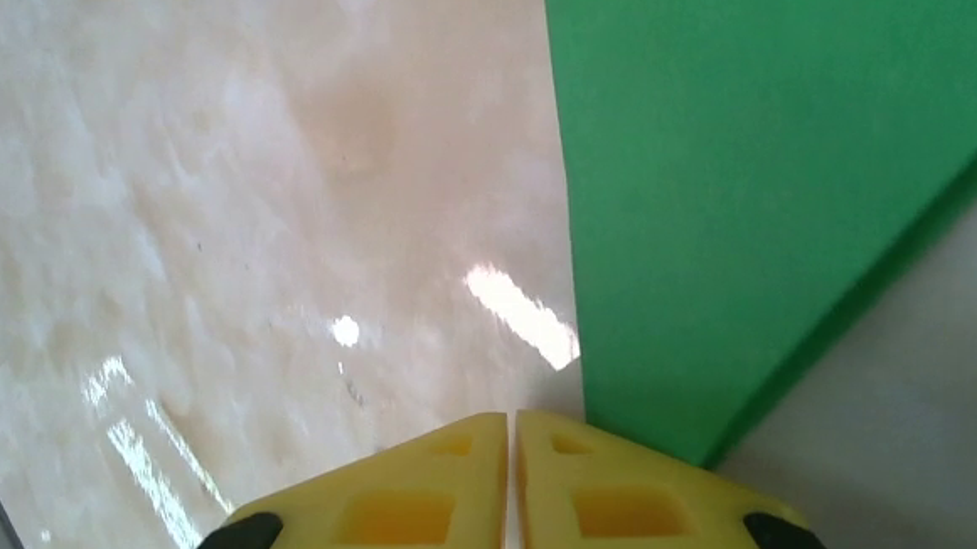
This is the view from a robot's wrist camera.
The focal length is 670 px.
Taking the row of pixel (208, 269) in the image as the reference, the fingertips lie below it.
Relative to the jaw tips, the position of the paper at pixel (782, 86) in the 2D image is higher.
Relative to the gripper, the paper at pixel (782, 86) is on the right.
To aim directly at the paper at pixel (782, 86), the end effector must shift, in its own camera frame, up.
